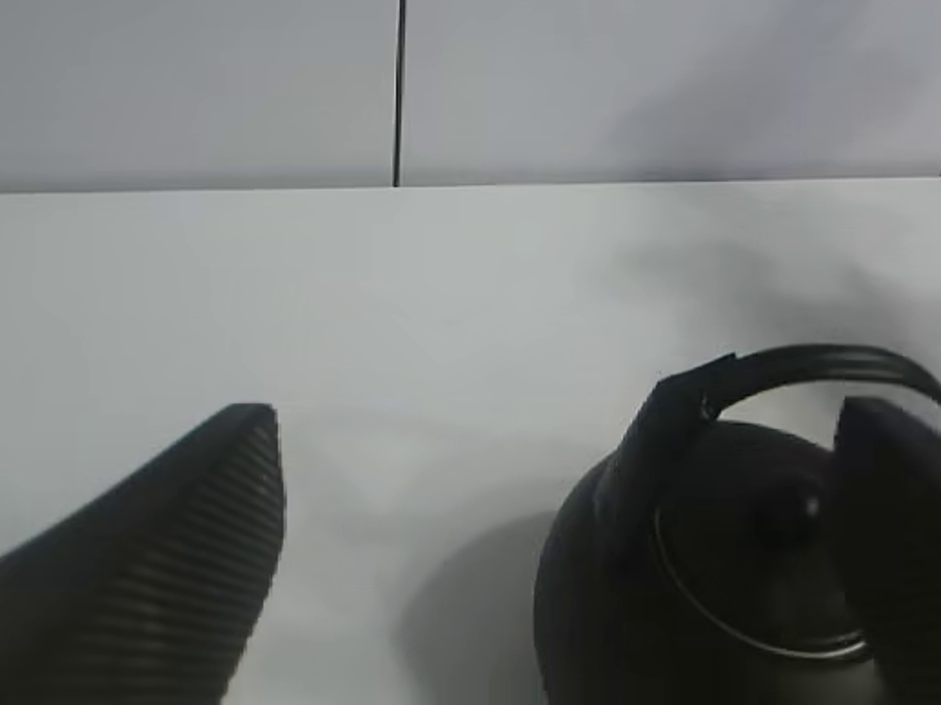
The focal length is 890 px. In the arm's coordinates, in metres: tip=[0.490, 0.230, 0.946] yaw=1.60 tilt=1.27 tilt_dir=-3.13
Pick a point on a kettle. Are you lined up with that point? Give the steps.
Kettle: at (700, 598)
Where the gripper would land if it went straight down: below the image
Gap right in the image ≈ 0.050 m
Gap up in the image ≈ 0.053 m
Image right, in the arm's axes = (cos(yaw), sin(yaw)) = (cos(1.60), sin(1.60)) = (-0.029, 1.000)
Image up, in the arm's axes = (-sin(yaw), cos(yaw)) = (-1.000, -0.029)
Move = gap right · image right + gap up · image up = 0.050 · (-0.029, 1.000) + 0.053 · (-1.000, -0.029) = (-0.054, 0.048) m
New position = tip + move = (0.490, 0.230) + (-0.054, 0.048) = (0.436, 0.278) m
Distance to move = √((-0.054)² + 0.048²) = 0.072 m
Lined up (within 0.02 m)? 0.072 ≥ 0.02, so no
